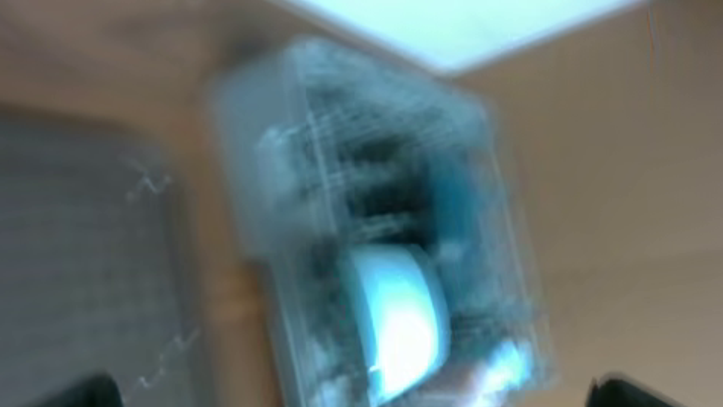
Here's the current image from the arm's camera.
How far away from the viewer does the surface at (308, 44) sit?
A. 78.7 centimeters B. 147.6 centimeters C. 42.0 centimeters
C.

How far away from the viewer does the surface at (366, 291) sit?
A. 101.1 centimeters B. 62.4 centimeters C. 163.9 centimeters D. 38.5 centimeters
D.

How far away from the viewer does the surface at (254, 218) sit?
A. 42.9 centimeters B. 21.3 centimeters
A.

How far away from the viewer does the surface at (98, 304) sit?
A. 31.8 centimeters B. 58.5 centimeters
A.

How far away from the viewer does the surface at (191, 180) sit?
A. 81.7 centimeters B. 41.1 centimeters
B.

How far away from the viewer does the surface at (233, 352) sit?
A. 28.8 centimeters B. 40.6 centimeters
B.

